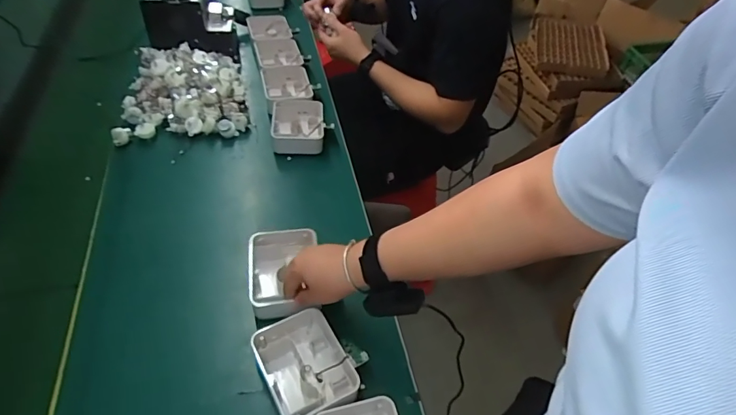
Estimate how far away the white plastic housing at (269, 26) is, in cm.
114.3
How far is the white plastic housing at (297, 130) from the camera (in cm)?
91.0
